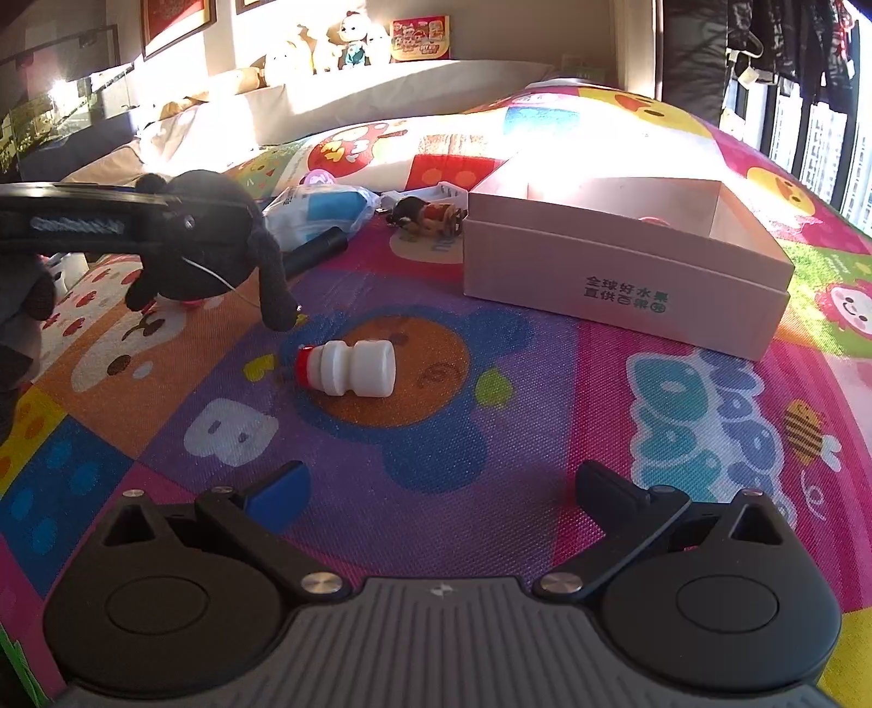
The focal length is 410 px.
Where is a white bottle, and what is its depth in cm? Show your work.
Location: (334, 367)
Edge pixels: (345, 343), (345, 392)
Size in the image = 392 - 343 = 49 px
Real size ≈ 2.2 cm
Depth = focal length · real size / size in the image = 410 · 2.2 / 49 = 18.4 cm
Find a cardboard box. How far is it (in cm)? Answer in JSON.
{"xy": [673, 259], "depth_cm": 18.5}
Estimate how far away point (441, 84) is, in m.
1.20
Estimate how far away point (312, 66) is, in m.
1.38
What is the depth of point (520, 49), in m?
1.18
